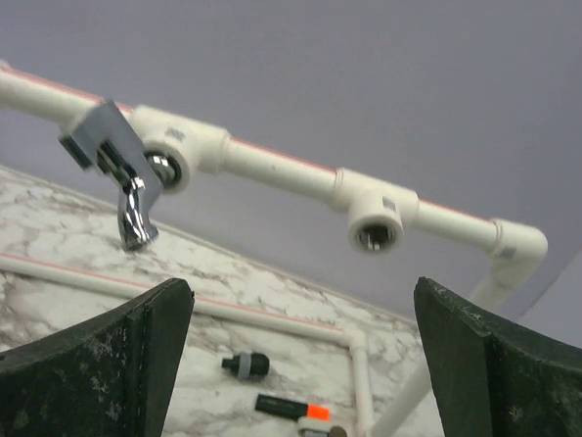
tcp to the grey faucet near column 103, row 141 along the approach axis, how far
The forward offset of the grey faucet near column 103, row 141 from the gripper's fingertips along the tool axis is 0.074 metres.
